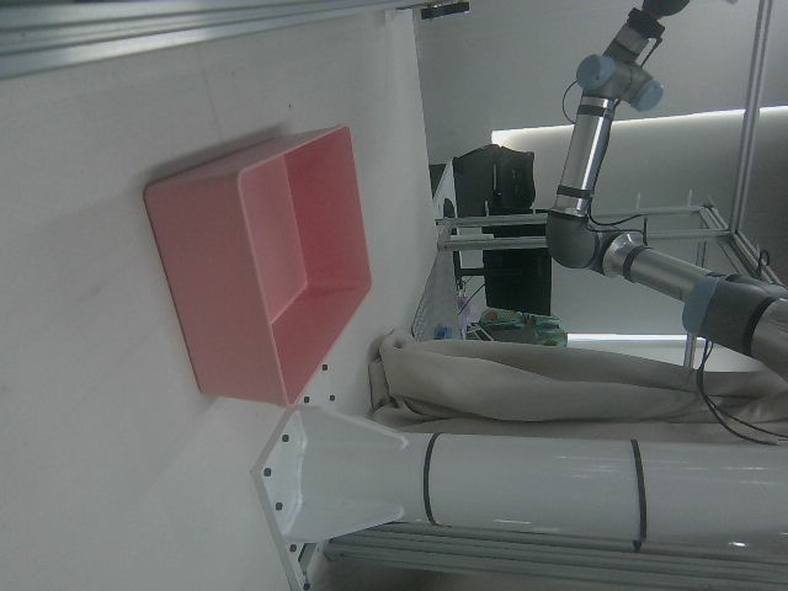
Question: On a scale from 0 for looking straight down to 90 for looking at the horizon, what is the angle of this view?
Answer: 75°

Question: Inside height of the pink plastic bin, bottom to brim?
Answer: 98 millimetres

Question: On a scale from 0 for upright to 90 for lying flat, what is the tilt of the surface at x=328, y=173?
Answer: 0°

